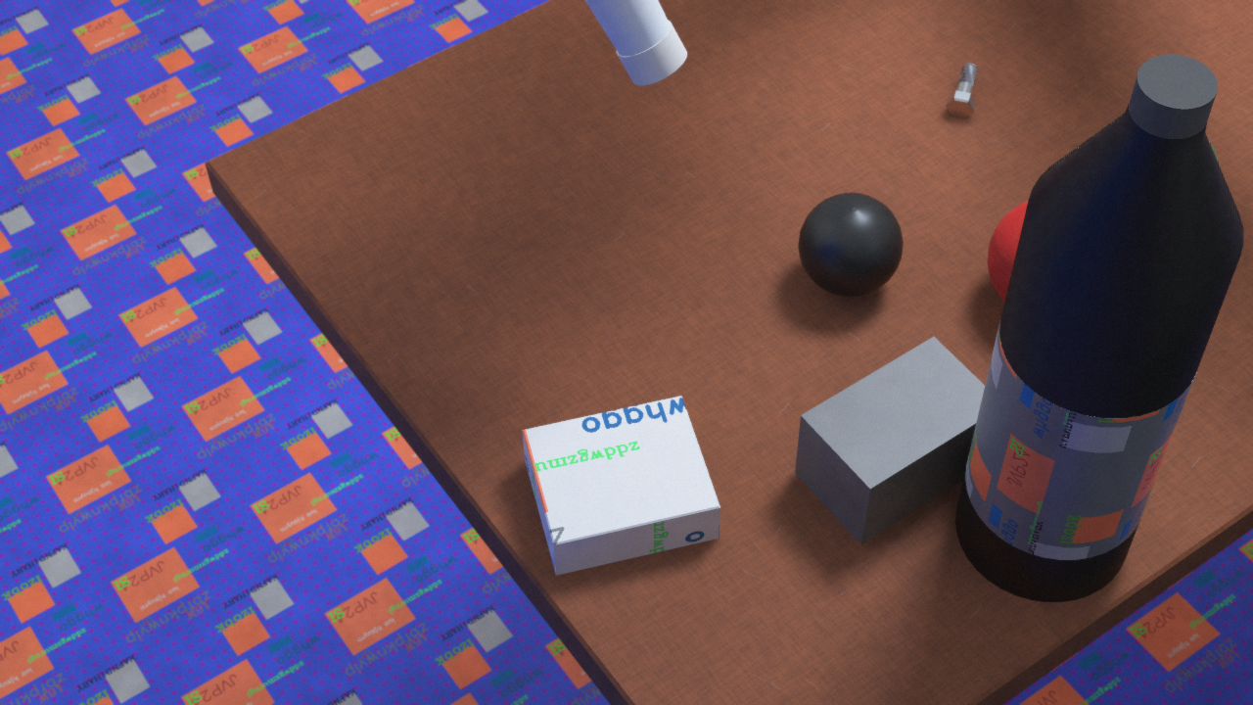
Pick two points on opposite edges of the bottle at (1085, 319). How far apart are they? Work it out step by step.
True span: about 8.6 cm
Edges: (1007, 290), (1199, 363)
Span in pixels = sqrt((1199 - 1007)^2 + (363 - 290)^2) = 205 px
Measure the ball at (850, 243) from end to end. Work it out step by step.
True span: about 5.7 cm
Edges: (827, 291), (873, 198)
Span in pixels = sqrt((873 - 827)^2 + (291 - 198)^2) = 104 px
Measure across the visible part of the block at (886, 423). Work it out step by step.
True span: about 7.2 cm
Edges: (859, 381), (933, 498)
Span in pixels = sqrt((933 - 859)^2 + (498 - 381)^2) = 138 px
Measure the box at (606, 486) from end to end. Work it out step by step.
True span: about 8.8 cm
Edges: (536, 503), (705, 464)
Span in pixels = sqrt((705 - 536)^2 + (503 - 464)^2) = 173 px
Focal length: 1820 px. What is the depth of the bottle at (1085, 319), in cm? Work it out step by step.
Distance = focal length * true span / span in pixels = 1820 * 8.6 / 205 = 76.4 cm
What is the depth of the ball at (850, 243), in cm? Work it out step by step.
Distance = focal length * true span / span in pixels = 1820 * 5.7 / 104 = 99.8 cm
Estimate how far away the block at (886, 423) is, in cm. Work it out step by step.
Distance = focal length * true span / span in pixels = 1820 * 7.2 / 138 = 95.0 cm
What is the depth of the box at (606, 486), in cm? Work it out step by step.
Distance = focal length * true span / span in pixels = 1820 * 8.8 / 173 = 92.6 cm
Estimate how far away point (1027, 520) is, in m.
0.86
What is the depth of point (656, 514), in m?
0.91
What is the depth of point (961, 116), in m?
1.11
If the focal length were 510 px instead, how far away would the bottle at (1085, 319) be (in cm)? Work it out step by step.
Distance = focal length * true span / span in pixels = 510 * 8.6 / 205 = 21.4 cm
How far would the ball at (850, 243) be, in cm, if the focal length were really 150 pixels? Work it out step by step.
Distance = focal length * true span / span in pixels = 150 * 5.7 / 104 = 8.2 cm
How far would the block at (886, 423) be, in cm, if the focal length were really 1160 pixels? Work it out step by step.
Distance = focal length * true span / span in pixels = 1160 * 7.2 / 138 = 60.5 cm
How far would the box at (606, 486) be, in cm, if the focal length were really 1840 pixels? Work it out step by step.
Distance = focal length * true span / span in pixels = 1840 * 8.8 / 173 = 93.6 cm
